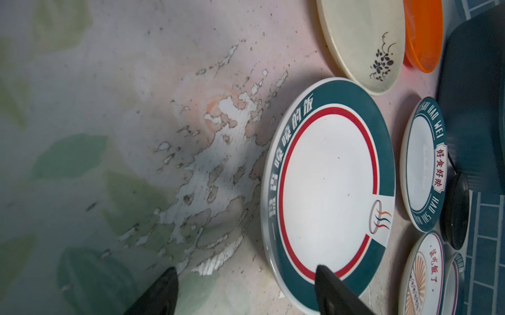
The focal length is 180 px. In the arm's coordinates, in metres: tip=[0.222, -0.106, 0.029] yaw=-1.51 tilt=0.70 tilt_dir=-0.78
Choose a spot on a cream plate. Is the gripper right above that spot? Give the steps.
Cream plate: pixel (363, 25)
Going straight down, the gripper lands at: (225, 257)
Gap right in the picture ~ 0.161 m
Gap up in the picture ~ 0.194 m
Picture right, in the arm's axes = (cos(yaw), sin(yaw)) = (cos(-1.51), sin(-1.51)) = (0.061, -0.998)
Picture up, in the arm's axes = (-sin(yaw), cos(yaw)) = (0.998, 0.061)
Move = gap right * picture right + gap up * picture up = 0.161 * (0.061, -0.998) + 0.194 * (0.998, 0.061) = (0.203, -0.149) m
New position = tip + move = (0.222, -0.106) + (0.203, -0.149) = (0.425, -0.255) m
Distance to move = sqrt(0.203**2 + (-0.149)**2) = 0.252 m
Lined up (within 0.02 m)? 0.252 >= 0.02, so no
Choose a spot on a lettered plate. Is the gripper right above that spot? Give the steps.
Lettered plate: pixel (423, 155)
Going straight down, the gripper lands at: (225, 257)
Gap right in the picture ~ 0.346 m
Gap up in the picture ~ 0.070 m
Picture right, in the arm's axes = (cos(yaw), sin(yaw)) = (cos(-1.51), sin(-1.51)) = (0.061, -0.998)
Picture up, in the arm's axes = (-sin(yaw), cos(yaw)) = (0.998, 0.061)
Move = gap right * picture right + gap up * picture up = 0.346 * (0.061, -0.998) + 0.070 * (0.998, 0.061) = (0.091, -0.341) m
New position = tip + move = (0.222, -0.106) + (0.091, -0.341) = (0.313, -0.447) m
Distance to move = sqrt(0.091**2 + (-0.341)**2) = 0.353 m
Lined up (within 0.02 m)? 0.353 >= 0.02, so no
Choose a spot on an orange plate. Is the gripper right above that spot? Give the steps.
Orange plate: pixel (423, 12)
Going straight down, the gripper lands at: (225, 257)
Gap right in the picture ~ 0.311 m
Gap up in the picture ~ 0.263 m
Picture right, in the arm's axes = (cos(yaw), sin(yaw)) = (cos(-1.51), sin(-1.51)) = (0.061, -0.998)
Picture up, in the arm's axes = (-sin(yaw), cos(yaw)) = (0.998, 0.061)
Move = gap right * picture right + gap up * picture up = 0.311 * (0.061, -0.998) + 0.263 * (0.998, 0.061) = (0.281, -0.294) m
New position = tip + move = (0.222, -0.106) + (0.281, -0.294) = (0.503, -0.400) m
Distance to move = sqrt(0.281**2 + (-0.294)**2) = 0.407 m
Lined up (within 0.02 m)? 0.407 >= 0.02, so no
